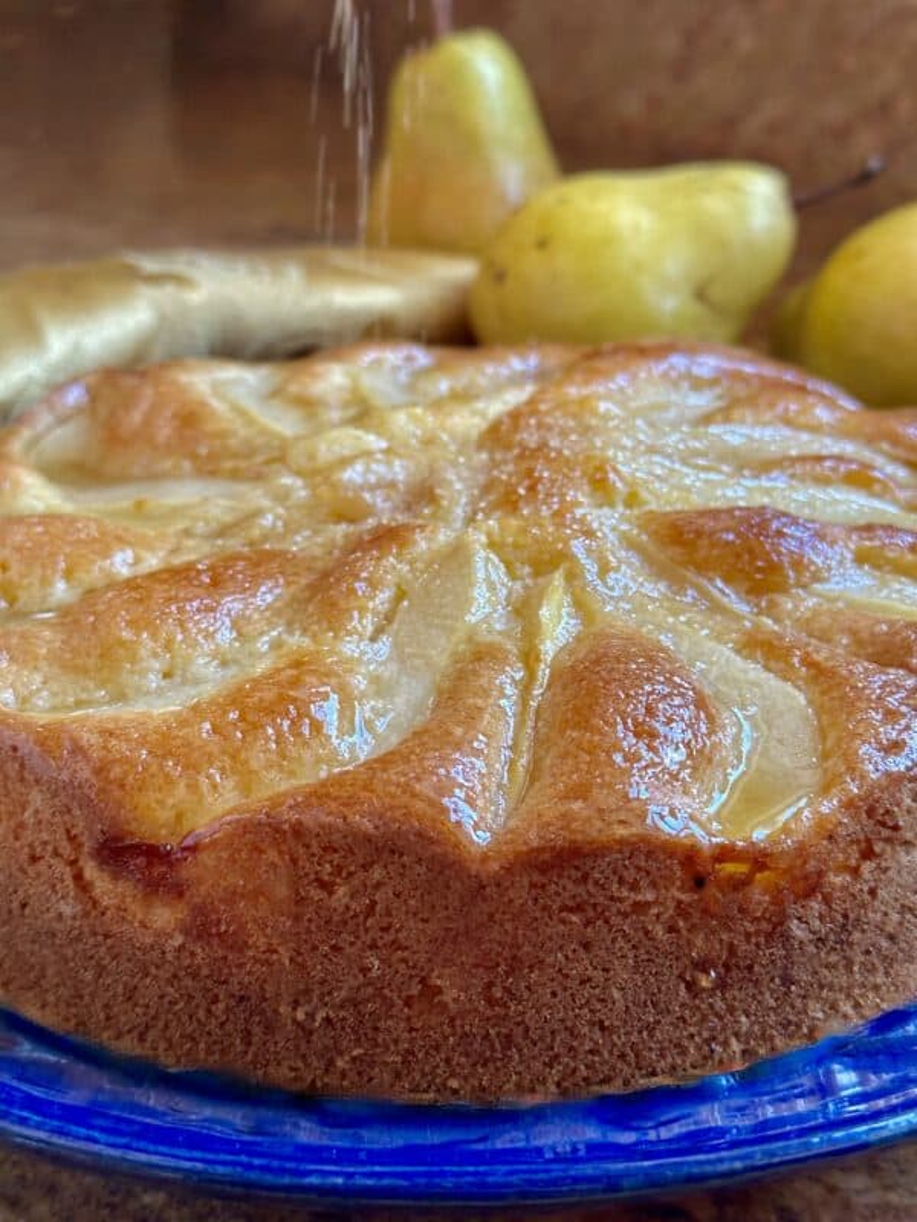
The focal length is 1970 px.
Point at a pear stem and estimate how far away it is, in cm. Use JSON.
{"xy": [844, 184], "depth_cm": 54.2}
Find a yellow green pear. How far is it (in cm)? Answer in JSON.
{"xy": [639, 254], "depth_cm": 50.3}
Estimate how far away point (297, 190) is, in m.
0.757
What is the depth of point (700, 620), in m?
0.362
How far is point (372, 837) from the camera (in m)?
0.325
